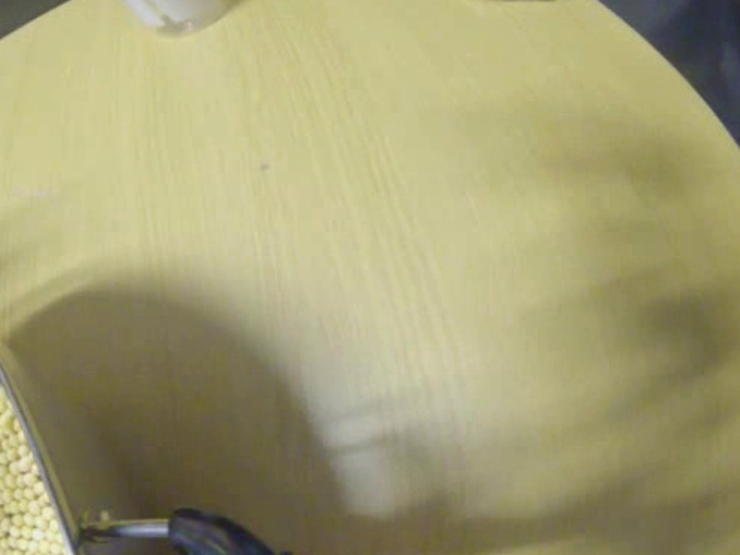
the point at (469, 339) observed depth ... 19.2 centimeters
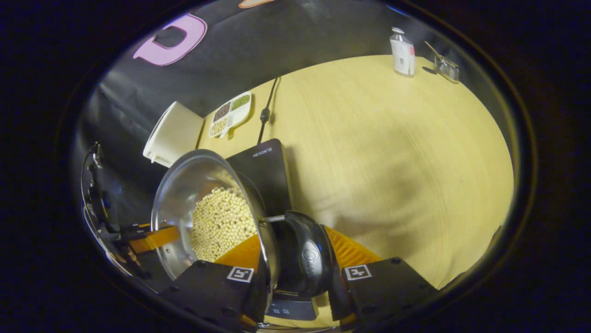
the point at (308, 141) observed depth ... 26.3 centimeters
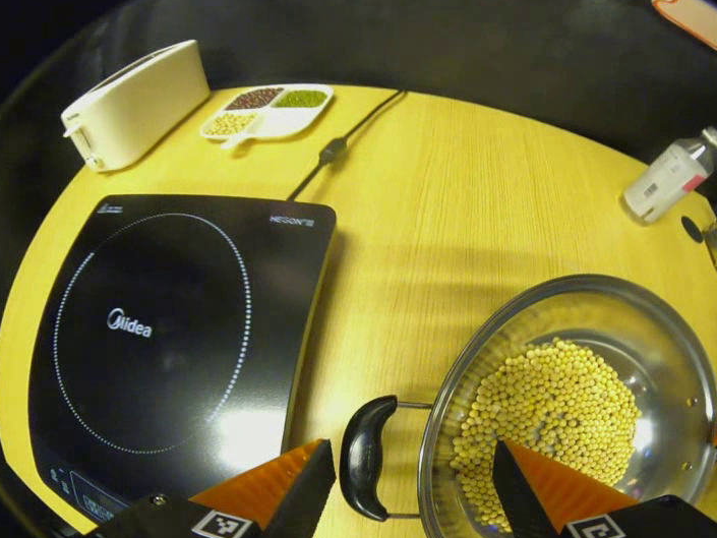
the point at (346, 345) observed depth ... 23.6 centimeters
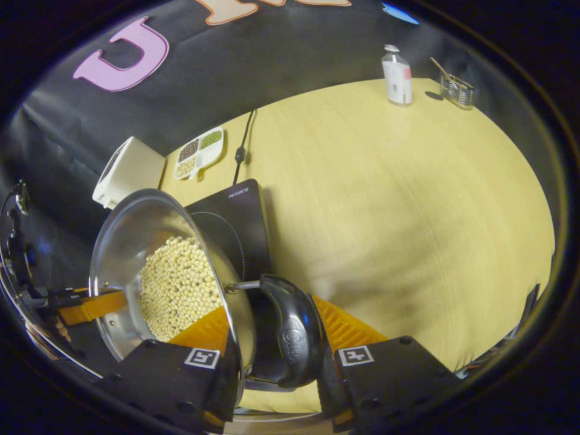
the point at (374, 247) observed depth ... 23.9 centimeters
